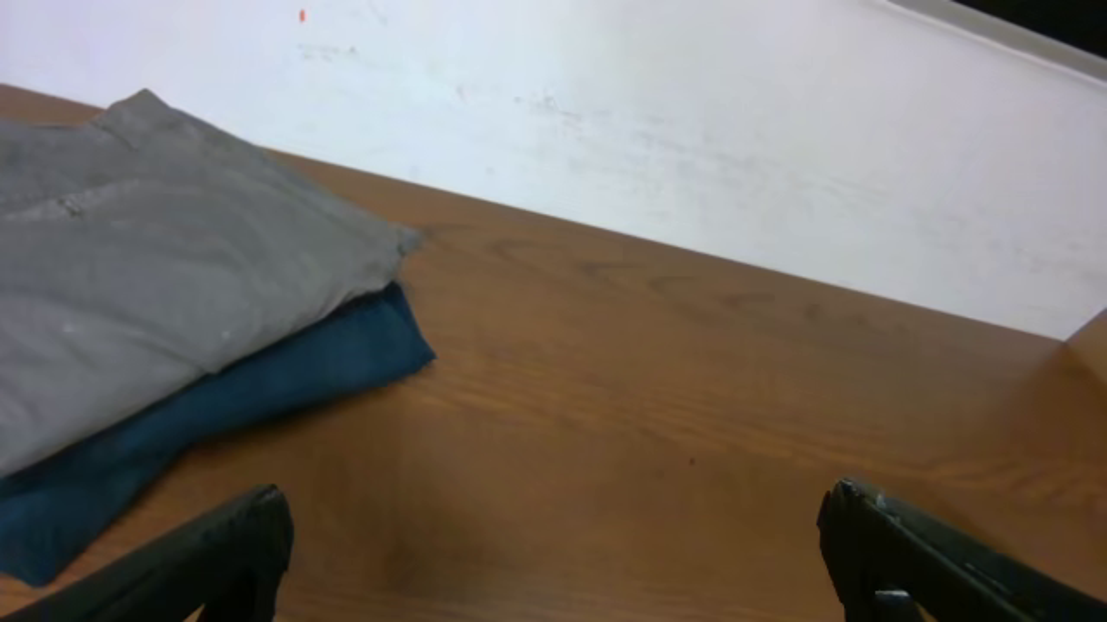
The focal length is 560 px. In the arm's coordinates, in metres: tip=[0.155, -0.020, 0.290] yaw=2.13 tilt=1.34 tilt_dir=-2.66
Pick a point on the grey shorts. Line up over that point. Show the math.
Grey shorts: at (158, 279)
Where the gripper would land: below the picture
Offset right in the picture ~ -0.183 m
Offset up in the picture ~ 0.199 m
Picture right, in the arm's axes = (cos(yaw), sin(yaw)) = (cos(2.13), sin(2.13)) = (-0.531, 0.848)
Picture up, in the arm's axes = (-sin(yaw), cos(yaw)) = (-0.848, -0.531)
Move = offset right * picture right + offset up * picture up = -0.183 * (-0.531, 0.848) + 0.199 * (-0.848, -0.531) = (-0.072, -0.261) m
Goal = tip + move = (0.155, -0.020) + (-0.072, -0.261) = (0.083, -0.281) m
Length of the move = sqrt((-0.072)**2 + (-0.261)**2) = 0.271 m
Already lined up (within 0.02 m)? 0.271 >= 0.02, so no
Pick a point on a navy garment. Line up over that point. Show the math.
Navy garment: at (244, 406)
Where the gripper would land: below the picture
Offset right in the picture ~ -0.125 m
Offset up in the picture ~ 0.169 m
Picture right, in the arm's axes = (cos(yaw), sin(yaw)) = (cos(2.13), sin(2.13)) = (-0.531, 0.848)
Picture up, in the arm's axes = (-sin(yaw), cos(yaw)) = (-0.848, -0.531)
Move = offset right * picture right + offset up * picture up = -0.125 * (-0.531, 0.848) + 0.169 * (-0.848, -0.531) = (-0.077, -0.196) m
Goal = tip + move = (0.155, -0.020) + (-0.077, -0.196) = (0.078, -0.216) m
Length of the move = sqrt((-0.077)**2 + (-0.196)**2) = 0.211 m
Already lined up (within 0.02 m)? 0.211 >= 0.02, so no
